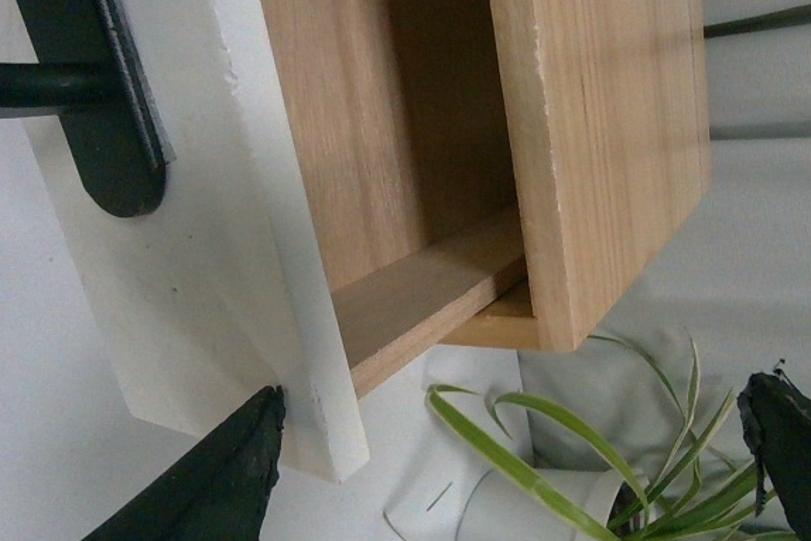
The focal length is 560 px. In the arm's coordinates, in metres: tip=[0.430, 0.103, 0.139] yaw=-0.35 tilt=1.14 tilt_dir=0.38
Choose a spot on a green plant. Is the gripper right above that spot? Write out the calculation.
Green plant: at (571, 507)
Spot straight below the gripper: (183, 370)
Error right in the picture ≈ 0.306 m
Error up in the picture ≈ -0.109 m
Picture right, in the arm's axes = (cos(yaw), sin(yaw)) = (cos(-0.35), sin(-0.35)) = (0.939, -0.343)
Picture up, in the arm's axes = (-sin(yaw), cos(yaw)) = (0.343, 0.939)
Move = error right × picture right + error up × picture up = 0.306 × (0.939, -0.343) + (-0.109) × (0.343, 0.939) = (0.250, -0.207) m
New position = tip + move = (0.430, 0.103) + (0.250, -0.207) = (0.680, -0.104) m
Length of the move = √(0.250² + (-0.207)²) = 0.325 m
Lined up (within 0.02 m)? 0.325 ≥ 0.02, so no
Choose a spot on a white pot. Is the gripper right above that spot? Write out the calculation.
White pot: at (502, 521)
Spot straight below the gripper: (183, 370)
Error right in the picture ≈ 0.353 m
Error up in the picture ≈ -0.144 m
Picture right, in the arm's axes = (cos(yaw), sin(yaw)) = (cos(-0.35), sin(-0.35)) = (0.939, -0.343)
Picture up, in the arm's axes = (-sin(yaw), cos(yaw)) = (0.343, 0.939)
Move = error right × picture right + error up × picture up = 0.353 × (0.939, -0.343) + (-0.144) × (0.343, 0.939) = (0.282, -0.256) m
New position = tip + move = (0.430, 0.103) + (0.282, -0.256) = (0.712, -0.153) m
Length of the move = √(0.282² + (-0.256)²) = 0.381 m
Lined up (within 0.02 m)? 0.381 ≥ 0.02, so no
